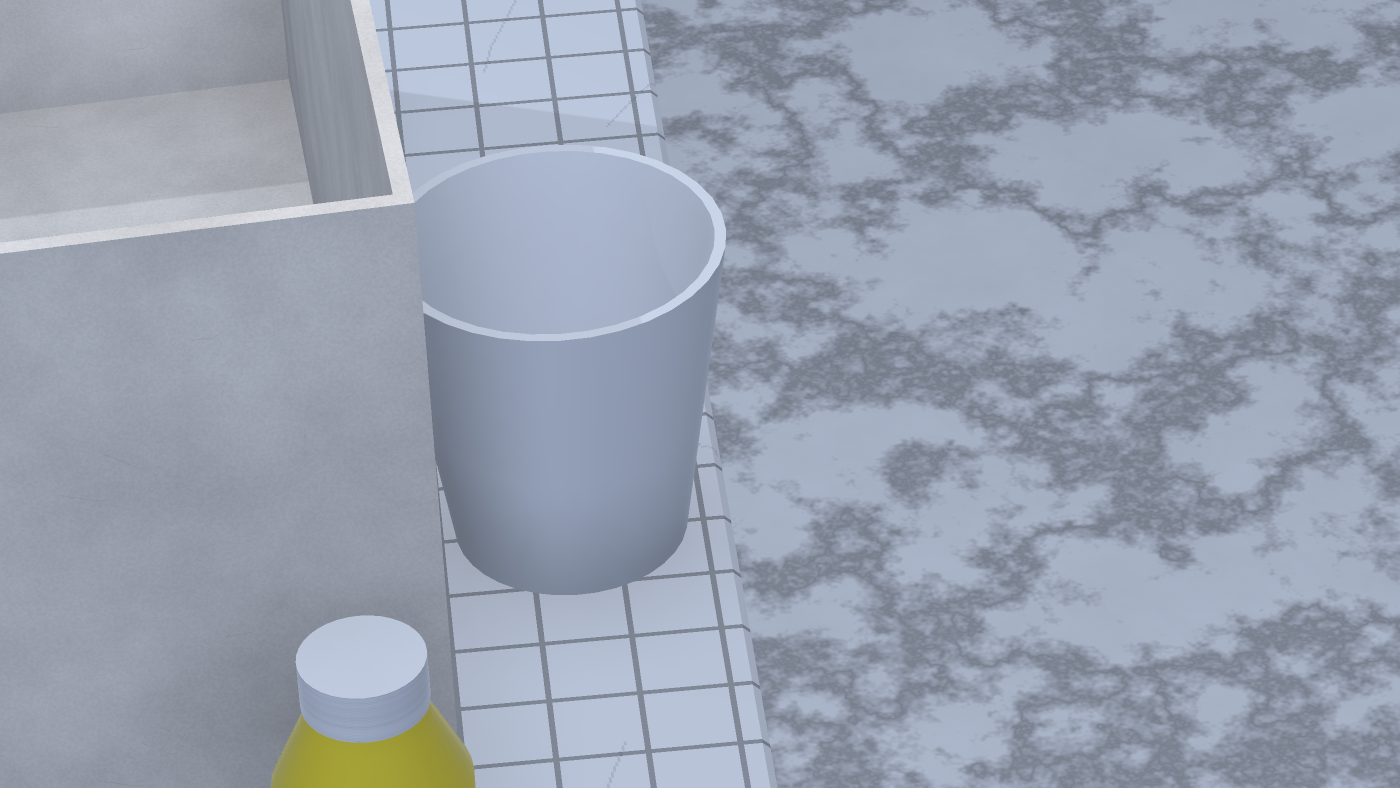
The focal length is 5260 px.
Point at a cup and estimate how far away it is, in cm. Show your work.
Position in the image: (576, 410)
Endpoints: (563, 145), (601, 590)
Apparent size = √((601 − 563)² + (590 − 145)²) = 447 px
True size ≈ 11.9 cm
Distance = focal length × true size / apparent size = 5260 × 11.9 / 447 = 140.0 cm
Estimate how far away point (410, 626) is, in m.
1.234
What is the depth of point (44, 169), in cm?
157.3
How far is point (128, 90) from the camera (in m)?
1.602
